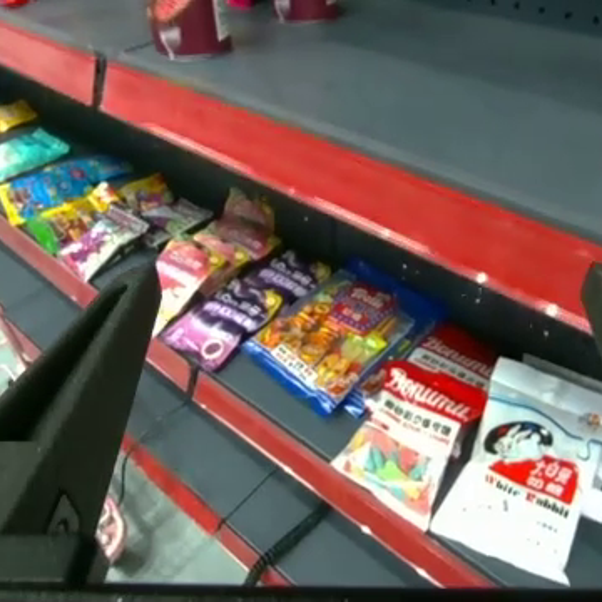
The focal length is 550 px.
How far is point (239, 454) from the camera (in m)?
1.122
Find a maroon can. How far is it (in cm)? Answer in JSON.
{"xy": [203, 40], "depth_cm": 44.6}
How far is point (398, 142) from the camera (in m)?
0.349
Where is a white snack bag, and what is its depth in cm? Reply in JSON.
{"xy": [512, 507], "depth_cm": 58.2}
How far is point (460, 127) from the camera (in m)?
0.369
